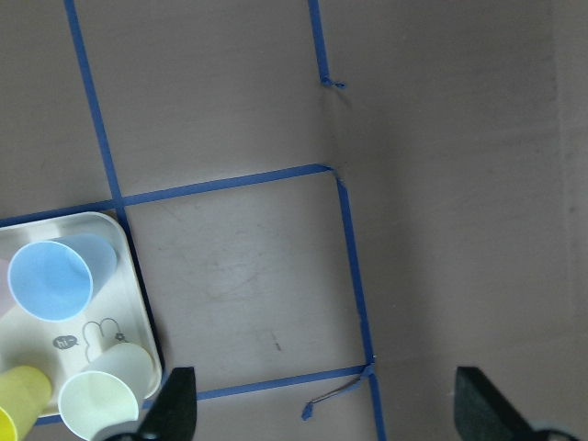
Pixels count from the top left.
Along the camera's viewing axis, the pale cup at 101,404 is 18 in out.
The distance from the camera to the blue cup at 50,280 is 17 in.
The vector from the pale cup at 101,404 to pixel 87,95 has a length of 13 in.
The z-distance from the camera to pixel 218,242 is 18 in.
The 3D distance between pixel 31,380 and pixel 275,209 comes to 13 in.
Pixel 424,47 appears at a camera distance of 17 in.
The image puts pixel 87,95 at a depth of 17 in.
